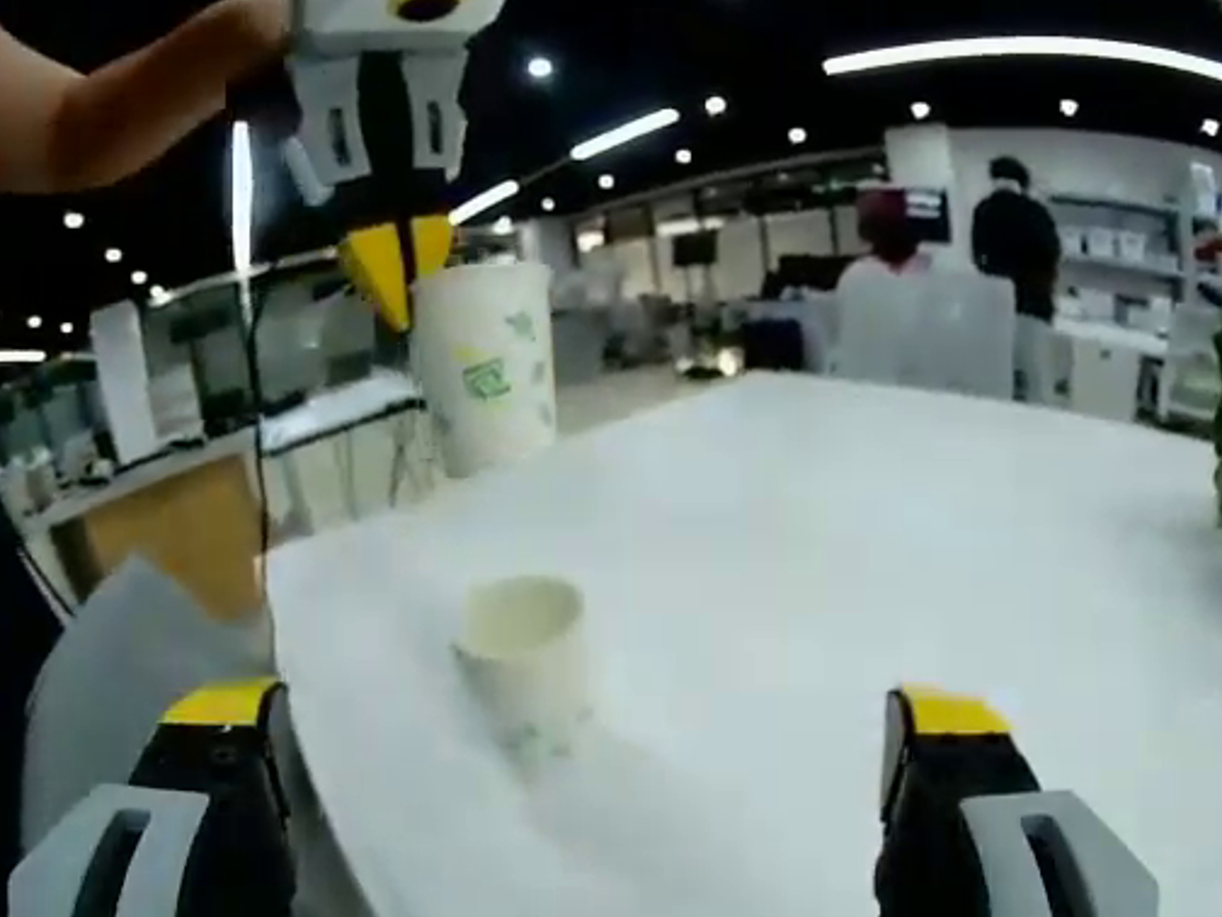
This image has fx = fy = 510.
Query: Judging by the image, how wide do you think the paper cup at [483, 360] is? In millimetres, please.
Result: 59 mm
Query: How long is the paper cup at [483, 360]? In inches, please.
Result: 3.3 in
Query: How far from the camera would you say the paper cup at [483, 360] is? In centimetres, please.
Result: 20.1 cm
